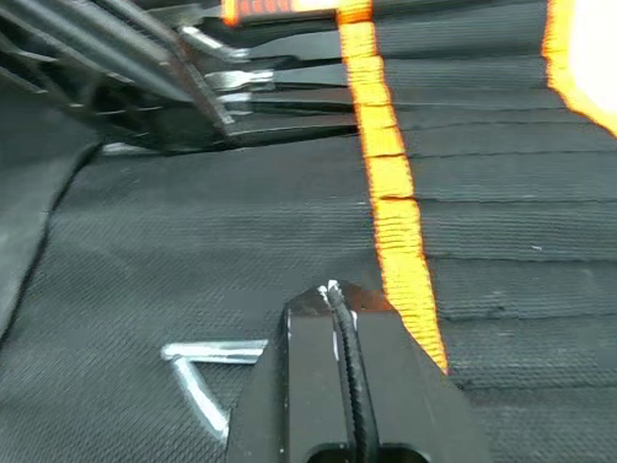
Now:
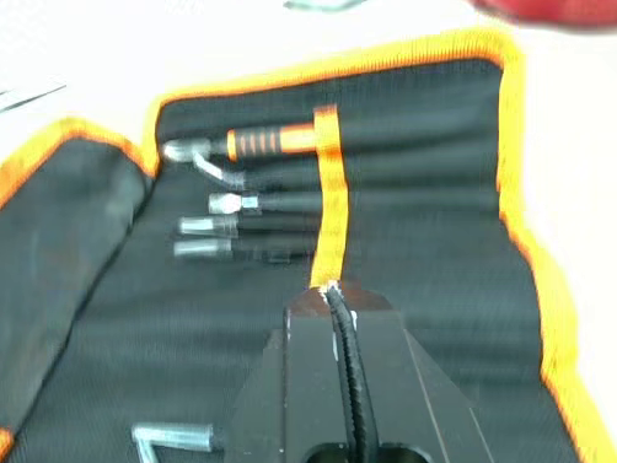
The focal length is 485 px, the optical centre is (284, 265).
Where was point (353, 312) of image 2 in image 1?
on the gripper
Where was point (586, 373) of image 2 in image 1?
out of view
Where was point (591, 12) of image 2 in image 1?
out of view
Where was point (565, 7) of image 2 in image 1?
out of view
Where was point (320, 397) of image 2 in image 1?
on the gripper
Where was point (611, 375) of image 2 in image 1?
out of view
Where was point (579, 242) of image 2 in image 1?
out of view
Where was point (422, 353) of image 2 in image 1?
on the gripper
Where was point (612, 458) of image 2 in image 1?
out of view
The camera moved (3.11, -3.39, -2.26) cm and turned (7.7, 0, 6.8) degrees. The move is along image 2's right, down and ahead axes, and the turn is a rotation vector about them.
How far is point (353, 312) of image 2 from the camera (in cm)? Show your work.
In image 1: it moves with the camera, so can't triangulate
Depth ≈ 7.8 cm
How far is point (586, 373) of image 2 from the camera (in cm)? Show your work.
In image 1: out of view, so can't triangulate
Depth ≈ 13.5 cm
